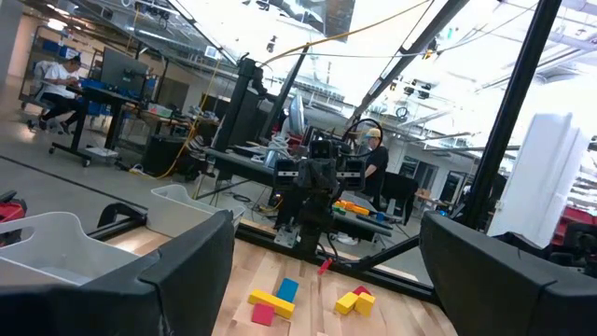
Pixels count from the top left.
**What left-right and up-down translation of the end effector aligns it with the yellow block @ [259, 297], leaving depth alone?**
3.1 inches left / 12.2 inches down

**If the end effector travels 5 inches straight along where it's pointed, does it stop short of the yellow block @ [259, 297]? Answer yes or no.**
Yes

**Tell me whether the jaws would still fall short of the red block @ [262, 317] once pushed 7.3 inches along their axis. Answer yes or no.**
Yes

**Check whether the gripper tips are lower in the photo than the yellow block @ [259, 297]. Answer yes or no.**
No

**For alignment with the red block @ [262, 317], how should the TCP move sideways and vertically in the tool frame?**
2.7 inches left / 12.2 inches down

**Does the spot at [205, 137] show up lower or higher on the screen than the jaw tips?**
Higher

